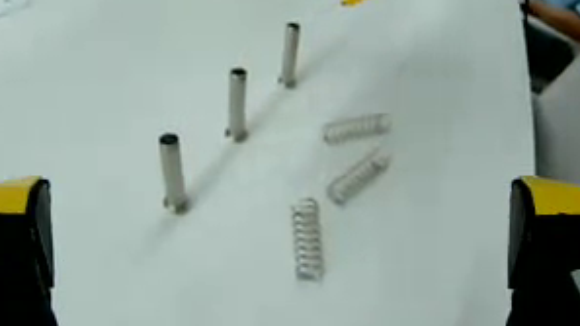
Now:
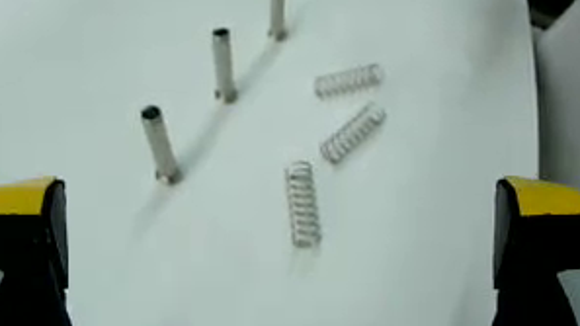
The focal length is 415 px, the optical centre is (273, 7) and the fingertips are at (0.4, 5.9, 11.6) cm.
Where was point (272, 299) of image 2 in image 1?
out of view
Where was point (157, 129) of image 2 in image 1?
[172, 156]
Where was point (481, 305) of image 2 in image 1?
[487, 321]
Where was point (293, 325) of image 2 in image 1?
out of view
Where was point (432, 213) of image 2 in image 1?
[433, 252]
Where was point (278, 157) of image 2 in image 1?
[284, 194]
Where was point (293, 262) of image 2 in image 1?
[296, 293]
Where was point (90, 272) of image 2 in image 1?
[89, 287]
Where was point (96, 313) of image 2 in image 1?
out of view
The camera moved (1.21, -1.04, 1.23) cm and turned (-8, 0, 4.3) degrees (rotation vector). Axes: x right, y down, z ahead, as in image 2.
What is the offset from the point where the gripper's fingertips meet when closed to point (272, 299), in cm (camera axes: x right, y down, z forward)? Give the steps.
Match in image 1: out of view, so can't triangulate
Depth ≈ 16.8 cm
Right of the camera ≈ -0.1 cm
Down from the camera ≈ 14.5 cm
From the fingertips = (right, down, depth) − fingertips = (-0.1, 14.5, 16.8) − (0.4, 5.9, 11.6) = (-0.5, 8.6, 5.2) cm
Between the fingers? no
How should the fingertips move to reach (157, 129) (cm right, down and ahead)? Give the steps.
Match in image 1: (172, 156)
Lens distortion: too large to triangulate
Depth ≈ 20.2 cm
Right of the camera ≈ -6.0 cm
Down from the camera ≈ 6.3 cm
From the fingertips = (right, down, depth) − fingertips = (-6.0, 6.3, 20.2) − (0.4, 5.9, 11.6) = (-6.4, 0.4, 8.6) cm
Between the fingers? no
